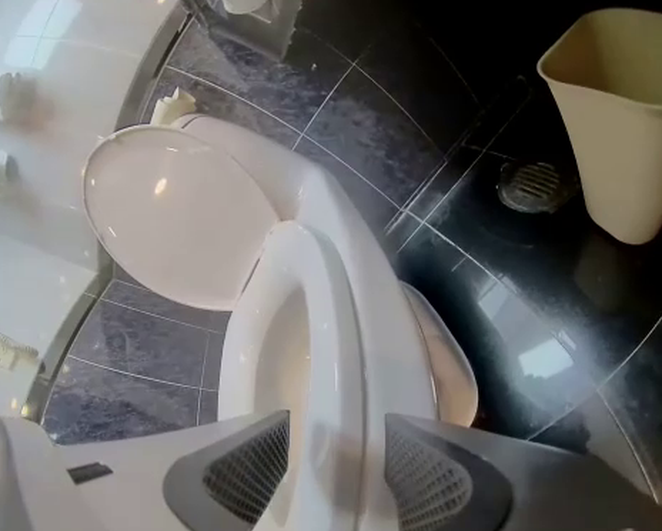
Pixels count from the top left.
camera to the surface at column 314, row 184 distance pls
Use meters. The surface at column 314, row 184 sits about 0.390m away.
distance from camera to the surface at column 156, row 189? Use meters. Approximately 0.341m.
How far into the scene is the surface at column 358, row 167, counting from the camera? Use meters. The surface at column 358, row 167 sits about 0.625m away.
